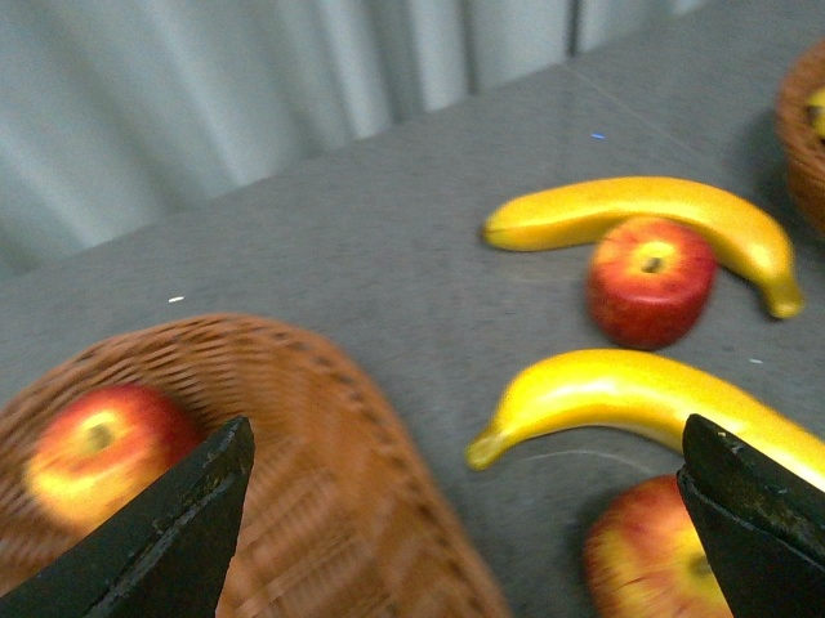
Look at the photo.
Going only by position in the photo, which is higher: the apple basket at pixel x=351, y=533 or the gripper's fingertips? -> the gripper's fingertips
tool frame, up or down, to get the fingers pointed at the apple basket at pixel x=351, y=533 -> down
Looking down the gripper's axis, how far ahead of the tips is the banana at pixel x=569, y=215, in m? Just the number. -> 0.251
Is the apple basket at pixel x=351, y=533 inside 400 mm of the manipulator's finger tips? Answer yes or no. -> yes
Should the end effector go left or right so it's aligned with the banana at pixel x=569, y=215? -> right
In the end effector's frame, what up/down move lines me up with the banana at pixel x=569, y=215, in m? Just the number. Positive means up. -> -0.043
